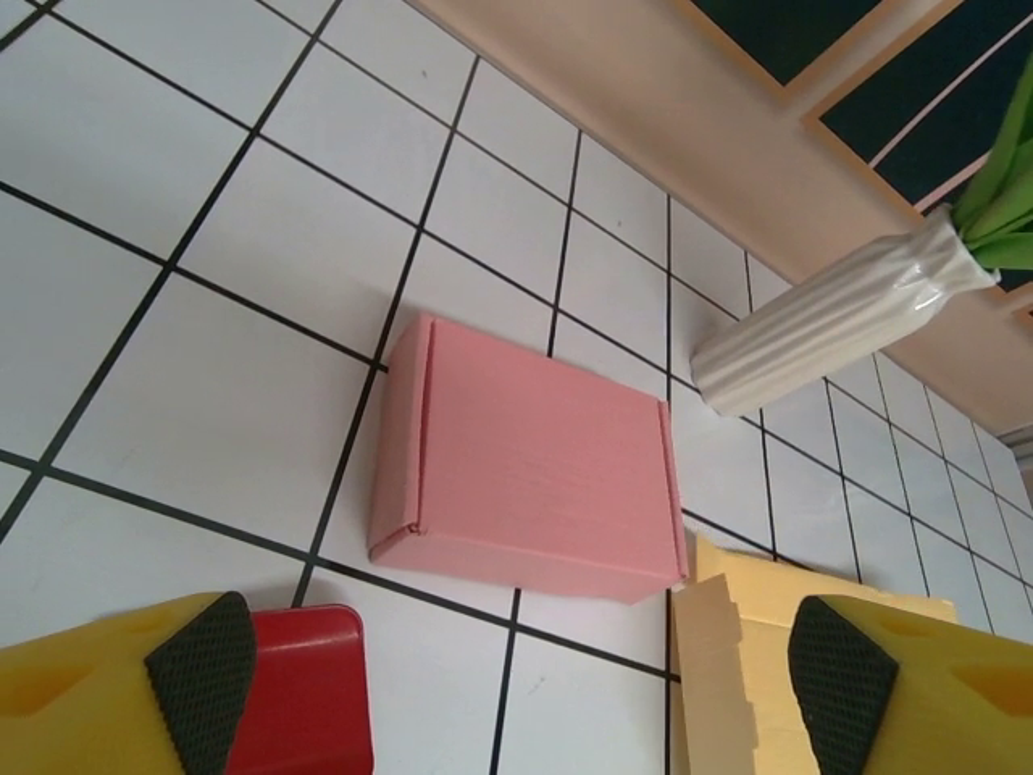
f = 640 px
**Question:** Straight-line distance, the shut pink box at pixel x=525, y=469 to the paper box at pixel x=761, y=645? Use a full sentence.
**Answer:** The distance from the shut pink box at pixel x=525, y=469 to the paper box at pixel x=761, y=645 is 211 mm.

**Question:** If you measured from the camera, would the shut pink box at pixel x=525, y=469 or the paper box at pixel x=761, y=645 be closer? Use a full sentence.
**Answer:** In the depth comparison of the shut pink box at pixel x=525, y=469 and the paper box at pixel x=761, y=645, the closer one is the shut pink box.

**Question:** How wide do my fingers need to spread to hold the shut pink box at pixel x=525, y=469? Use a full sentence.
**Answer:** The shut pink box at pixel x=525, y=469 is approximately 112 mm in width.

